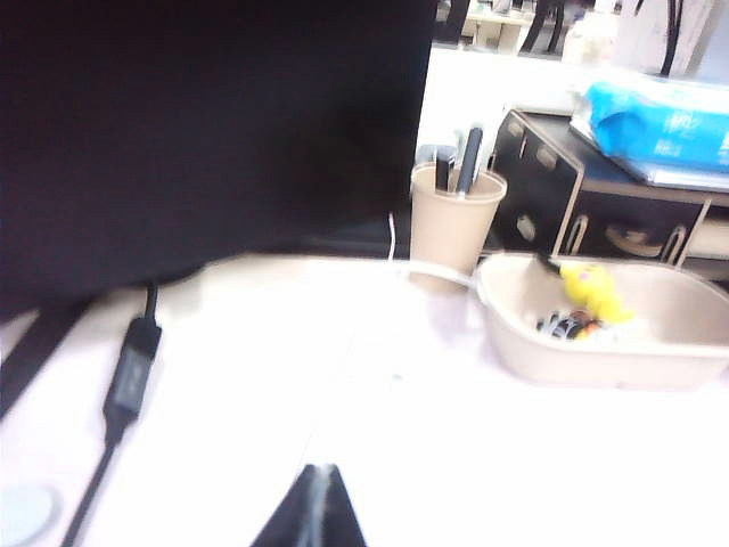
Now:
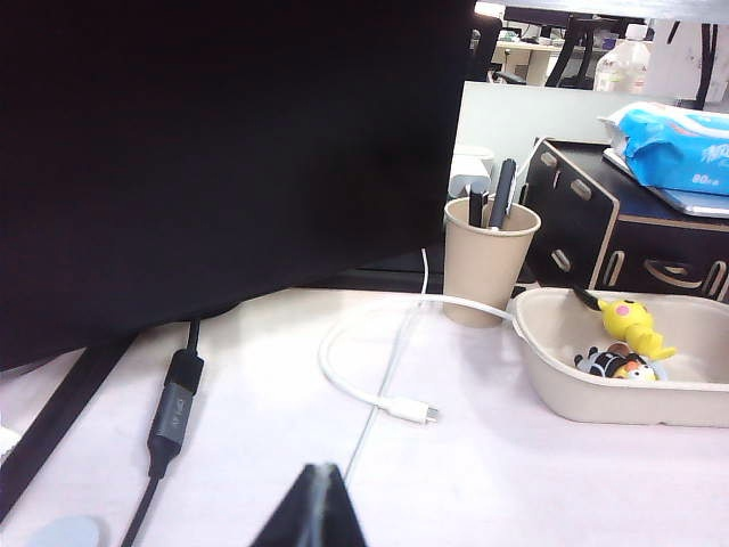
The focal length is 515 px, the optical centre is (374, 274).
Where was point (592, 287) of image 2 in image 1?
[556, 253]
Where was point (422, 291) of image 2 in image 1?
[388, 256]
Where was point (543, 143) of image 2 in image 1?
[511, 113]
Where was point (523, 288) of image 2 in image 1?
[488, 254]
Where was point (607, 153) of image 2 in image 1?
[573, 124]
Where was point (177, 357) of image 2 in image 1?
[134, 325]
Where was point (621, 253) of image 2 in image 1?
[584, 220]
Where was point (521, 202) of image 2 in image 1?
[487, 170]
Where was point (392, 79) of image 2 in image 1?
[359, 35]
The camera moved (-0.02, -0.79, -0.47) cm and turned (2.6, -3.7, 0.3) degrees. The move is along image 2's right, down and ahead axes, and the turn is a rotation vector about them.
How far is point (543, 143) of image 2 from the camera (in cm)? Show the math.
Same point in image 1: (511, 113)
Lens distortion: small
With the camera's turn undone = (511, 113) rotated by (-2.6, 3.7, -0.3) degrees = (544, 135)
Shift in y = 135 - 143 = -8 px, too small to triangulate
Depth by eye ≈ 51.7 cm
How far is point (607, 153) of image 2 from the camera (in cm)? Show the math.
Same point in image 1: (573, 124)
Lens distortion: small
With the camera's turn undone = (573, 124) rotated by (-2.6, 3.7, -0.3) degrees = (609, 144)
Shift in y = 144 - 153 = -9 px, too small to triangulate
Depth by eye ≈ 48.4 cm
